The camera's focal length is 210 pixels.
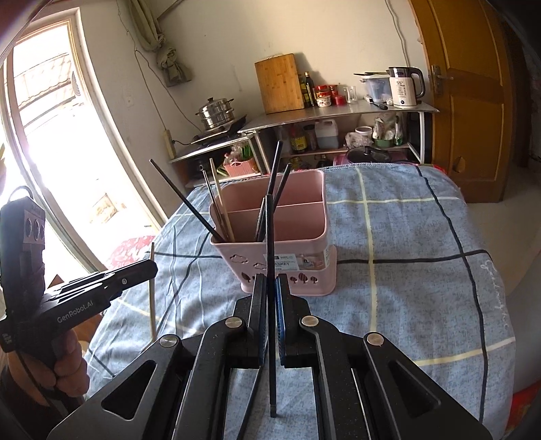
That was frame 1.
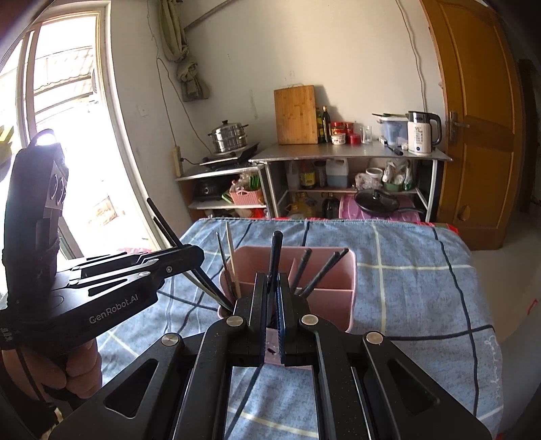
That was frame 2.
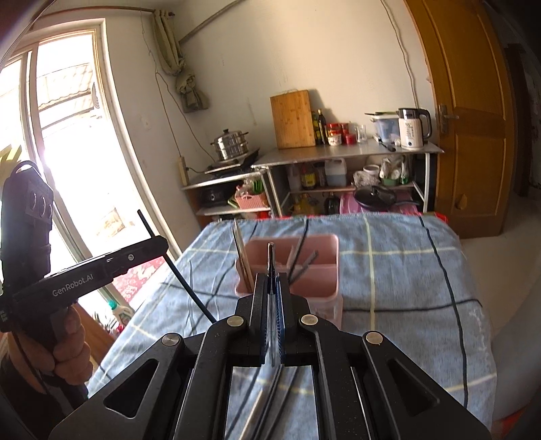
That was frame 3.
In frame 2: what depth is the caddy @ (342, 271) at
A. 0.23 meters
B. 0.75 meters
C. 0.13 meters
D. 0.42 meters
A
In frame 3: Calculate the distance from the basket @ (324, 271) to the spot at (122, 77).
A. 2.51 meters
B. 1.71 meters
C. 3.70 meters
B
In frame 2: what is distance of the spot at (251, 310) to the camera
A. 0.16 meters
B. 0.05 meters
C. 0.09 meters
C
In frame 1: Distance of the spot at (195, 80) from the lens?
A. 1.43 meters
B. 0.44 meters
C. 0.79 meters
A
